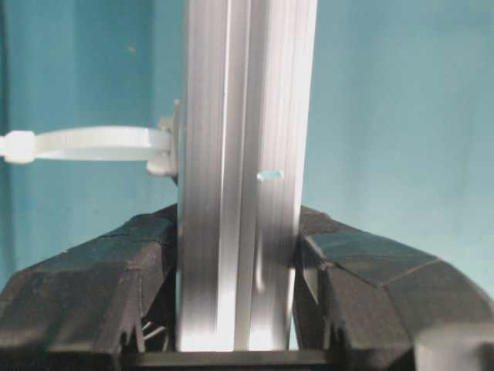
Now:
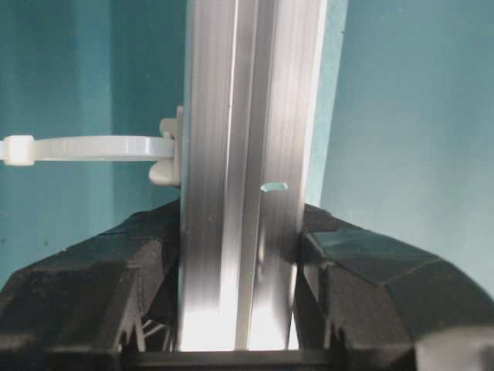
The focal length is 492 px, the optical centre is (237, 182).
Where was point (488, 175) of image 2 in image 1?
[374, 167]
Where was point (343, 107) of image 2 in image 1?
hidden
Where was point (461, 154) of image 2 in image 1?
[357, 155]
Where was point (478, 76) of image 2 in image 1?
[361, 108]
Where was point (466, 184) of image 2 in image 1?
[362, 173]
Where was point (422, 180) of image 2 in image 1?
[335, 171]
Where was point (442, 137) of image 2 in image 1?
[344, 145]
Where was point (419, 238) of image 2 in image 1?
[337, 208]
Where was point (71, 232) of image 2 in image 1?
[122, 211]
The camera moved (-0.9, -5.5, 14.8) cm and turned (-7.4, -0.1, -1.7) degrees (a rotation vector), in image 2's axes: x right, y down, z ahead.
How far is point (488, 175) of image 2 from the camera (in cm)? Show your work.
Same point in image 1: (374, 167)
Lens distortion: small
Corrected for the turn = (374, 167) rotated by (7.4, 0.1, 1.7) degrees = (378, 107)
Shift in x = 378 - 488 = -110 px
Pixels from centre = 378 - 237 = 141 px
Depth = (focal length × move right - pixels from centre × move ahead) / shift = (492 × (-0.9) - 141 × 14.8) / (-110) = (-442.8 - 2086.8) / (-110) = -2529.6 / (-110) = 23.0 cm
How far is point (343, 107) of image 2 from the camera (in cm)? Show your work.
Same point in image 1: hidden, so can't triangulate
Estimated depth ≈ 22.3 cm
